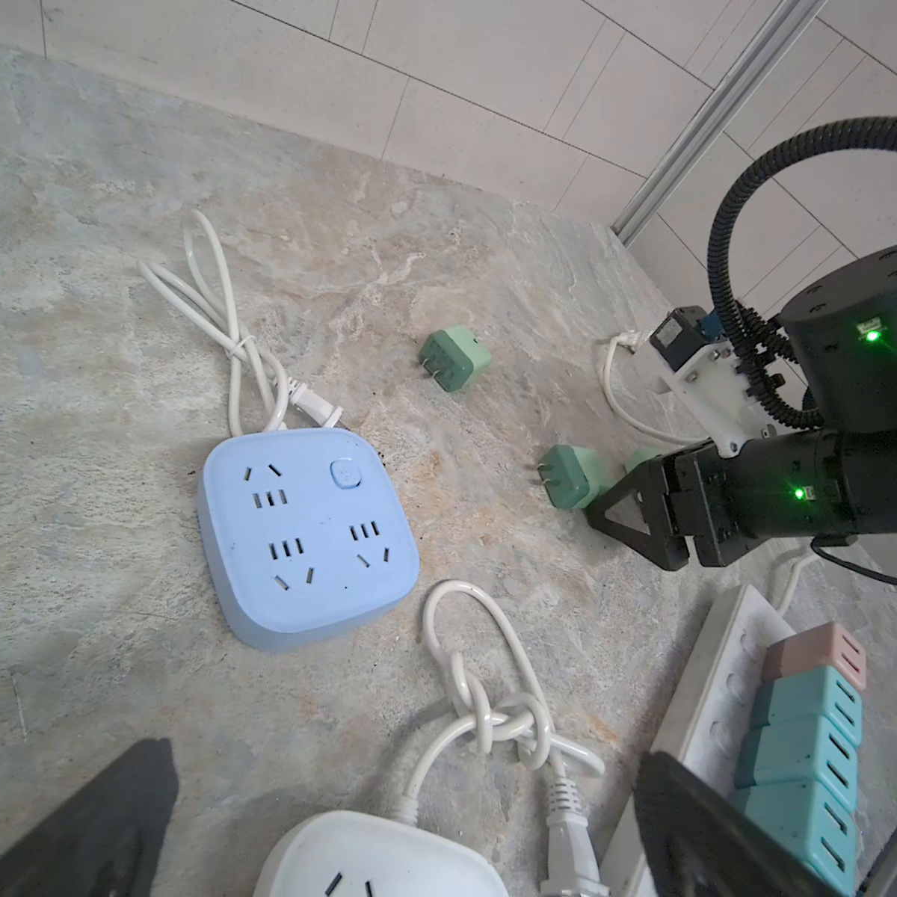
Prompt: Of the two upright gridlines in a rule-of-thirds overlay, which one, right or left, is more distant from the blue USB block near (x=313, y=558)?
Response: right

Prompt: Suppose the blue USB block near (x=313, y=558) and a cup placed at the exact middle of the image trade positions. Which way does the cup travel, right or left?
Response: left

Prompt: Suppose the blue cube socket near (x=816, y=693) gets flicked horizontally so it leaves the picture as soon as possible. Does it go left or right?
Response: right

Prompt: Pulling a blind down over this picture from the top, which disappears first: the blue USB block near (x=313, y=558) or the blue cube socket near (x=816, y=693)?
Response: the blue USB block

